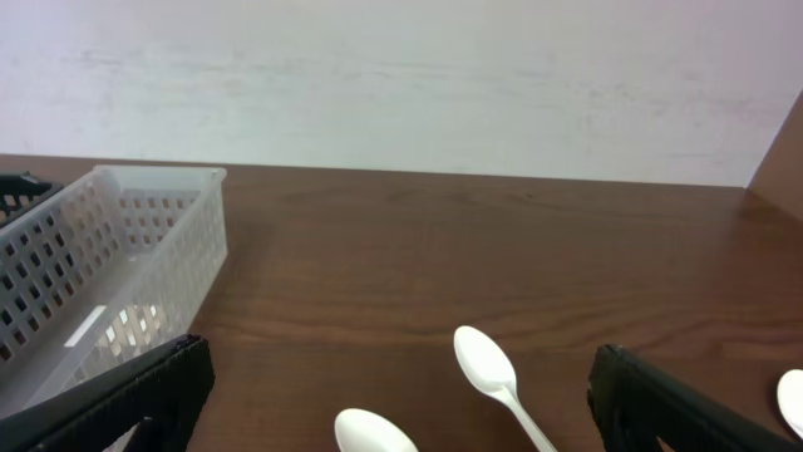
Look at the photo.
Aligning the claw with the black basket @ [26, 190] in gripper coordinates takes 32.4 cm to the left and 4.7 cm down.
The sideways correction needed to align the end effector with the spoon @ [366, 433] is 2.0 cm to the left.
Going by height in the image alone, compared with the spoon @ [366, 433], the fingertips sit higher.
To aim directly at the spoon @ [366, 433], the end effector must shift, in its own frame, down.
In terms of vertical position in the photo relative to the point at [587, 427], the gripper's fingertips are further up.
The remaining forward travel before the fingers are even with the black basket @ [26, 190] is 25.7 cm.
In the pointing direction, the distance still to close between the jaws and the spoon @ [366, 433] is 10.6 cm.
